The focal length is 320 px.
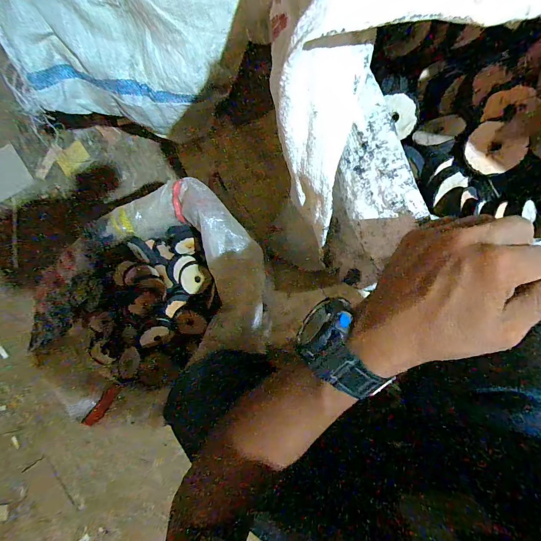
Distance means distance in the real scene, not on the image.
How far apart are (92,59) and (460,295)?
1.931 feet

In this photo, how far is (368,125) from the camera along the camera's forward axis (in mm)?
259

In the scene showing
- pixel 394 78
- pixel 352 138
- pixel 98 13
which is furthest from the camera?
pixel 98 13

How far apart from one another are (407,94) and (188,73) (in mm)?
330

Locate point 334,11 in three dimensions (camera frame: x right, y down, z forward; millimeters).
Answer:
(37, -150, 183)

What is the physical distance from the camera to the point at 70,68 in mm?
494

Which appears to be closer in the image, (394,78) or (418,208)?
(418,208)

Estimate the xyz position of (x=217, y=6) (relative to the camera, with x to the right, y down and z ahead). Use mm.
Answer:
(-73, -363, 434)

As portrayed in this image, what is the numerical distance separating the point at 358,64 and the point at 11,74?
0.54m

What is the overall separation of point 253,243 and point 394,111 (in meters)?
0.23

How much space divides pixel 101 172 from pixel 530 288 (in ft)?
2.73

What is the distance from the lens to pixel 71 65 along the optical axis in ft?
1.60

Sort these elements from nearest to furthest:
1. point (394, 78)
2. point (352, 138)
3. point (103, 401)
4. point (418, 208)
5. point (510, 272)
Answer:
1. point (510, 272)
2. point (418, 208)
3. point (352, 138)
4. point (394, 78)
5. point (103, 401)

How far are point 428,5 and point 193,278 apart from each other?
1.323 feet

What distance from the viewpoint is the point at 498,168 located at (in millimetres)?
292

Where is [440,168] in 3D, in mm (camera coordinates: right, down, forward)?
(168, -101, 311)

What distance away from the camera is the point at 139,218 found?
452 mm

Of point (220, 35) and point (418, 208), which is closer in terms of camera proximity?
point (418, 208)

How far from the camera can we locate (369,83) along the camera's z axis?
26.8cm

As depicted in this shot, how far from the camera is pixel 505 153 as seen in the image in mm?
292

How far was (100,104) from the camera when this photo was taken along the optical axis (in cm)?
55.5

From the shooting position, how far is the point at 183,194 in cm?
44.4
